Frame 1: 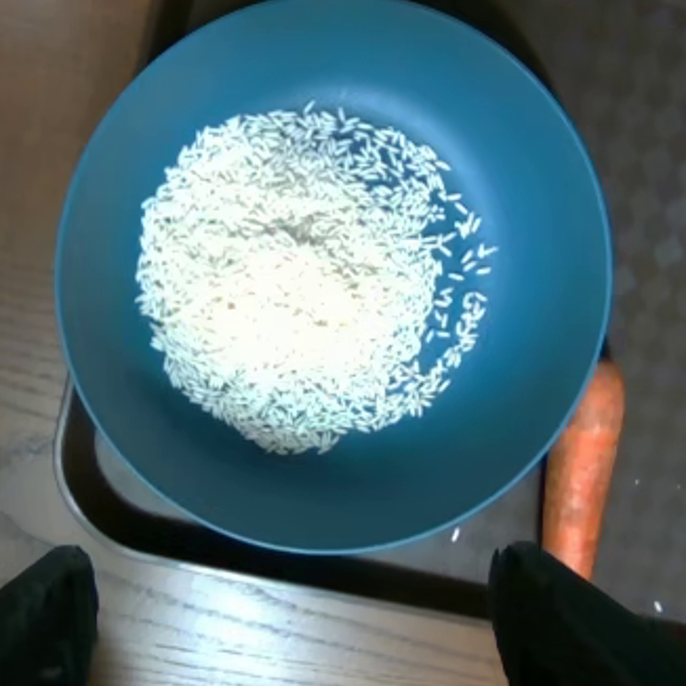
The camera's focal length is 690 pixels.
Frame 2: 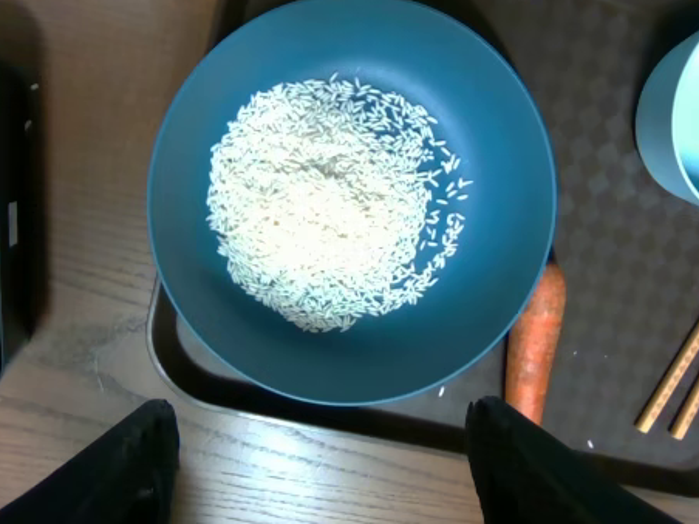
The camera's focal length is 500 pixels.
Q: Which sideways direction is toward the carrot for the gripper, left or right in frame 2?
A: Right.
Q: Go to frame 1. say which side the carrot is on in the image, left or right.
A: Right.
